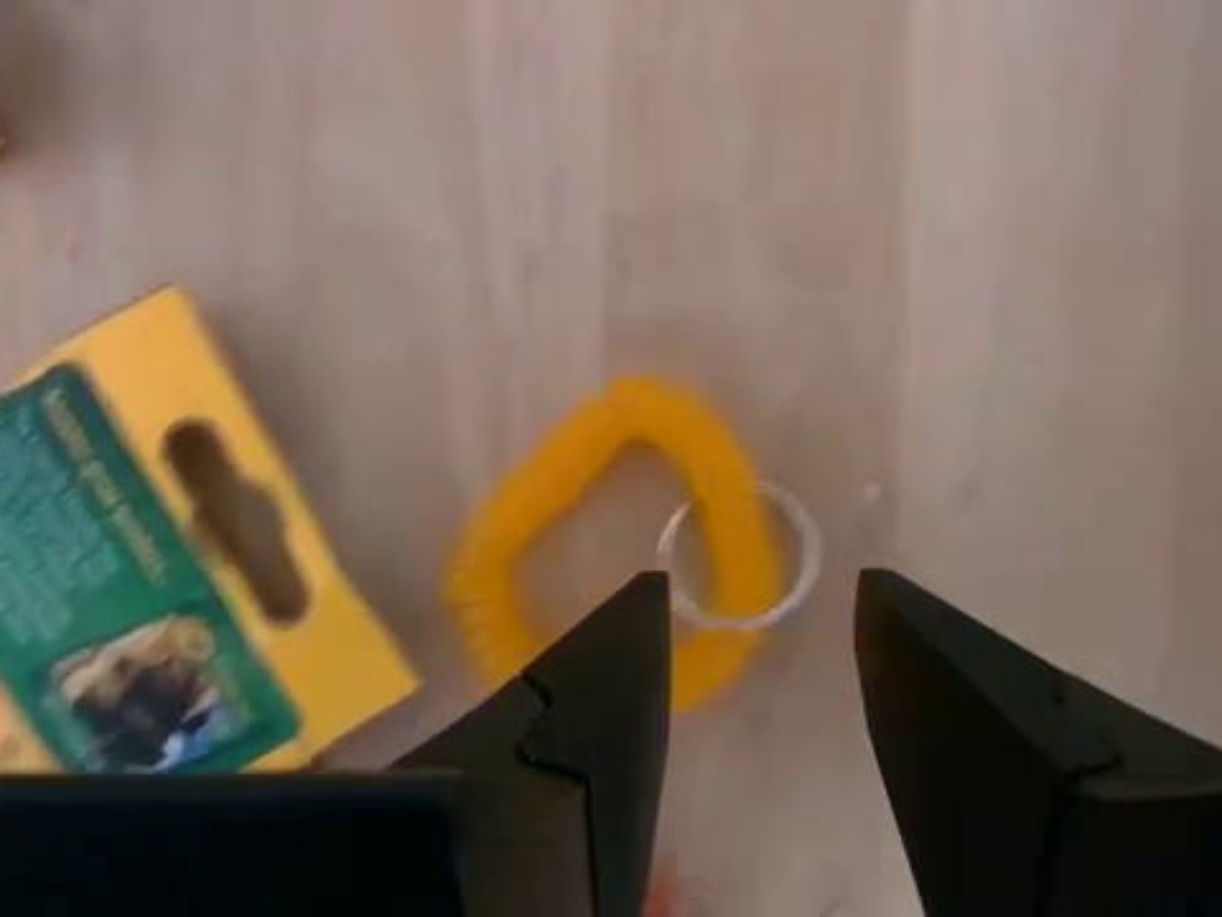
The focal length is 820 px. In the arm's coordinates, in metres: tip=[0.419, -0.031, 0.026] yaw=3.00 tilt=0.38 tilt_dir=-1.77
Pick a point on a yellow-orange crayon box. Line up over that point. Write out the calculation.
Yellow-orange crayon box: pixel (118, 599)
Going straight down, the gripper lands at: (746, 584)
Gap right in the image ≈ -0.092 m
Gap up in the image ≈ -0.002 m
Image right, in the arm's axes = (cos(yaw), sin(yaw)) = (cos(3.00), sin(3.00)) = (-0.990, 0.141)
Image up, in the arm's axes = (-sin(yaw), cos(yaw)) = (-0.141, -0.990)
Move = gap right * image right + gap up * image up = -0.092 * (-0.990, 0.141) + (-0.002) * (-0.141, -0.990) = (0.091, -0.011) m
Target = tip + move = (0.419, -0.031) + (0.091, -0.011) = (0.510, -0.042) m
Distance to move = sqrt(0.091^2 + (-0.011)^2) = 0.092 m
Already lined up (within 0.02 m)? 0.092 >= 0.02, so no
